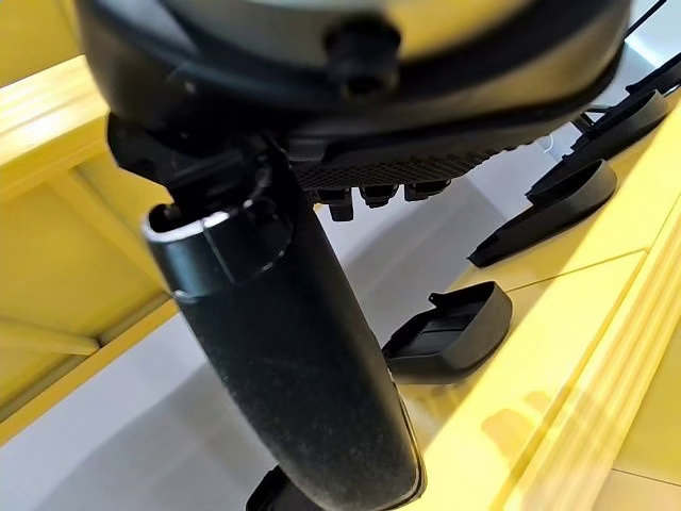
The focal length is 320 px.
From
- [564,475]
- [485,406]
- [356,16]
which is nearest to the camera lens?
[356,16]

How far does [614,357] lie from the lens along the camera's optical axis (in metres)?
0.242

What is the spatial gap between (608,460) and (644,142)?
2.039 ft

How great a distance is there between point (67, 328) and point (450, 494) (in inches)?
19.54

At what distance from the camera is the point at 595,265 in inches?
13.63

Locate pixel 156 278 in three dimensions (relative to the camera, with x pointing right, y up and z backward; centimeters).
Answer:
(-24.7, -1.7, -44.2)

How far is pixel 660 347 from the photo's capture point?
25.3 centimetres

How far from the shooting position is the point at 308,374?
0.062 m

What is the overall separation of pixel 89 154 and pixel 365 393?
250mm

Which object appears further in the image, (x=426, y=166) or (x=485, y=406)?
(x=485, y=406)

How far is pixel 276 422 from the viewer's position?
67 millimetres

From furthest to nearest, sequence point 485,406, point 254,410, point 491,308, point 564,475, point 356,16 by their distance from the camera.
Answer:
point 491,308 → point 485,406 → point 564,475 → point 254,410 → point 356,16

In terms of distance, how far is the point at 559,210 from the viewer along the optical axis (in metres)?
0.483

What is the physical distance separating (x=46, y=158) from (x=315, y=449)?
0.793 ft

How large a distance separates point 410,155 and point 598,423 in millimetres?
264

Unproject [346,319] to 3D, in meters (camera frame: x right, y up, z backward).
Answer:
(0.002, -0.011, -0.065)

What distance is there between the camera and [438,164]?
2.86 inches

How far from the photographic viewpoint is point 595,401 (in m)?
0.228

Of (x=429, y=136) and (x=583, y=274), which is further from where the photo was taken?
(x=583, y=274)

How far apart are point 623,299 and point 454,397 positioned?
0.570 feet

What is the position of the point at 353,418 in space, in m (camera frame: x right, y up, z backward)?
(0.004, -0.033, -0.070)

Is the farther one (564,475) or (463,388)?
(463,388)

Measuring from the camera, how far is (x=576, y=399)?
22.5cm
